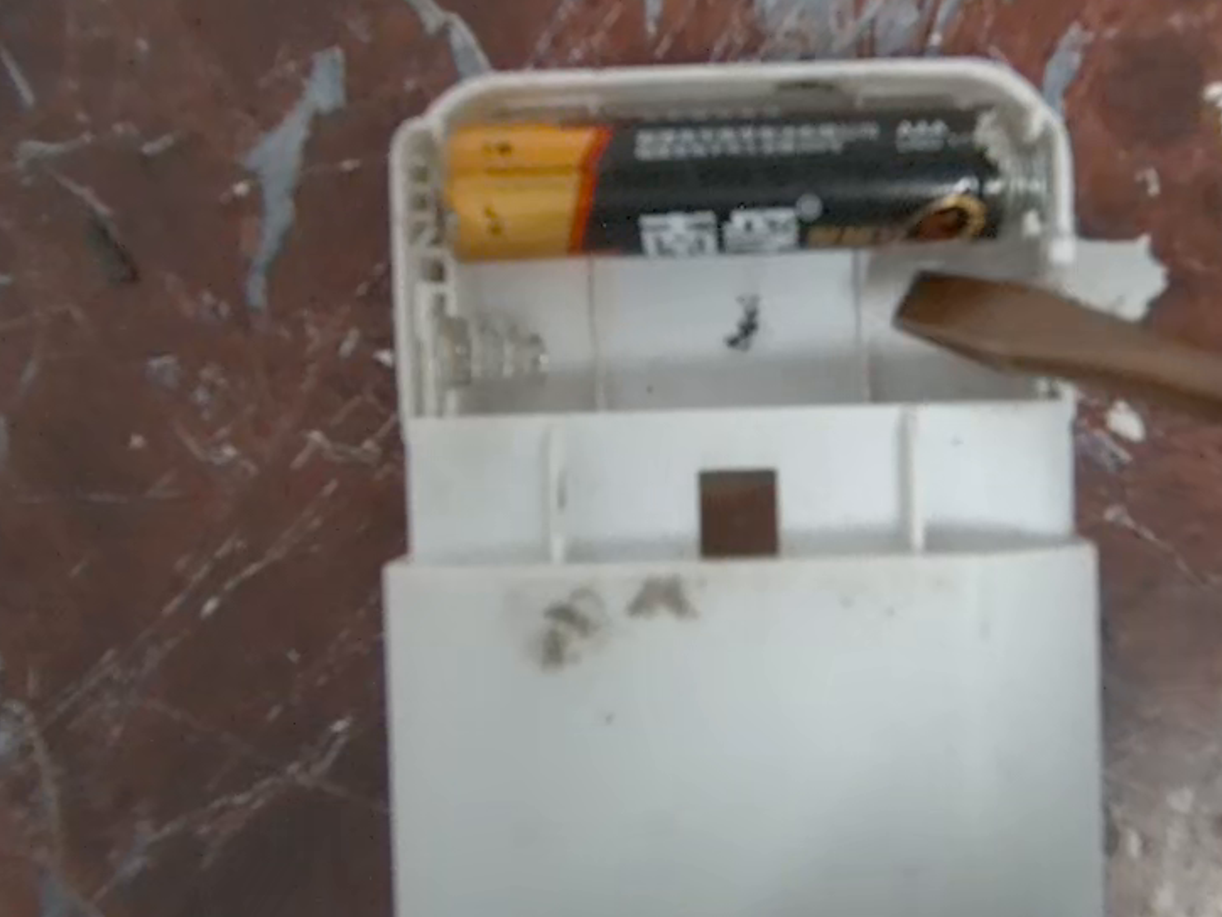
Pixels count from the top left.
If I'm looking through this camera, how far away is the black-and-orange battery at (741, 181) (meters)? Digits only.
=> 0.09
